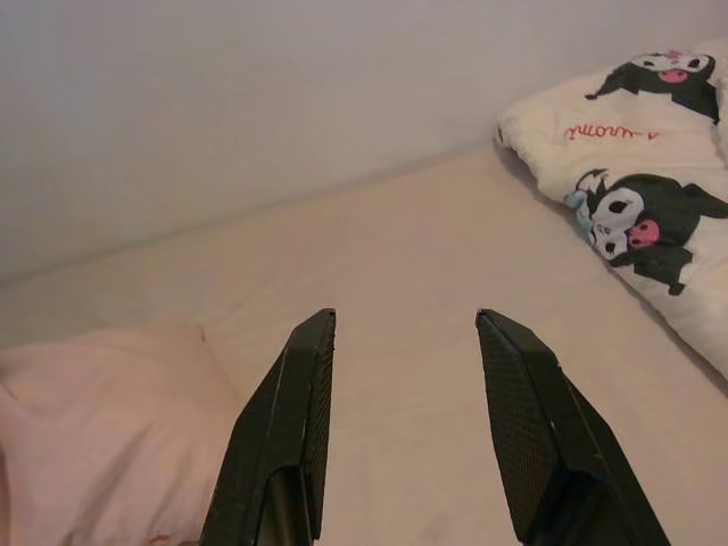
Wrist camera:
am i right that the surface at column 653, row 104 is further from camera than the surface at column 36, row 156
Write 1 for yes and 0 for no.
0
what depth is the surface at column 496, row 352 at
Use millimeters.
Its depth is about 101 millimetres.
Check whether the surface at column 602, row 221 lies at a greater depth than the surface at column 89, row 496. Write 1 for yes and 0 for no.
1
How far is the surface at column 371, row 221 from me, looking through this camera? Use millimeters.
About 838 millimetres from the camera.
